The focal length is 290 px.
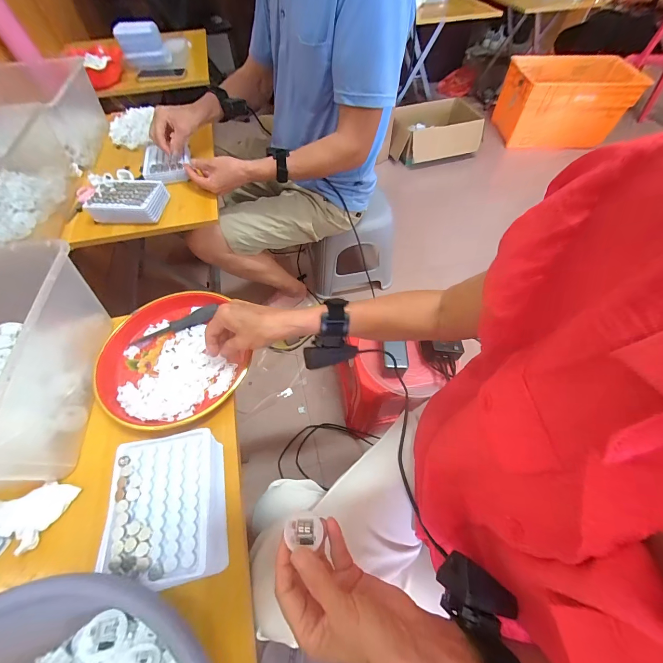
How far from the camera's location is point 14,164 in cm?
64.3

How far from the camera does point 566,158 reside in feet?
5.659

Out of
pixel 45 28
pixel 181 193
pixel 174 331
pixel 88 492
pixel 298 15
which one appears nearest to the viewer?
pixel 88 492

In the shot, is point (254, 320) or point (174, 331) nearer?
point (254, 320)

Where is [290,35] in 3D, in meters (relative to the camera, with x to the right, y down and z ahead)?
(-0.079, -0.569, 0.564)

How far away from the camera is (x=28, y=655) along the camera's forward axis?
0.849 ft

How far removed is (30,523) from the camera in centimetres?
32.7

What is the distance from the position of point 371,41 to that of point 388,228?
1.573ft

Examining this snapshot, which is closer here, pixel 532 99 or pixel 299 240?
pixel 299 240

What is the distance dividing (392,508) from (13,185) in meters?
0.953

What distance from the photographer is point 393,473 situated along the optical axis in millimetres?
395

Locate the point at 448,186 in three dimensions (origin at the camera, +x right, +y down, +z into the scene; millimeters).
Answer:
(680, -845, 1704)

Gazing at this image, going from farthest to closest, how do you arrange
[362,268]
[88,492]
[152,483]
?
1. [362,268]
2. [88,492]
3. [152,483]

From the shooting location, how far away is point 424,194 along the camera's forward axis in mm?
1649

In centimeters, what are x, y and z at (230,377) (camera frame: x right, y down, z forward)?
(-14.7, 6.7, 42.5)

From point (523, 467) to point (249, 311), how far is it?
1.013ft

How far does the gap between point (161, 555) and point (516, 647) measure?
1.022 ft

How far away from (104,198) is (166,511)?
619 mm

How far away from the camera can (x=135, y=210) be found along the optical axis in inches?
23.07

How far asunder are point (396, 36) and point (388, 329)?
0.598m

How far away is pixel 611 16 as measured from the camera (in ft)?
5.036

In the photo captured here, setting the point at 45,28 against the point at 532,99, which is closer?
the point at 45,28

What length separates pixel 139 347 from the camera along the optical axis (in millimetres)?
458
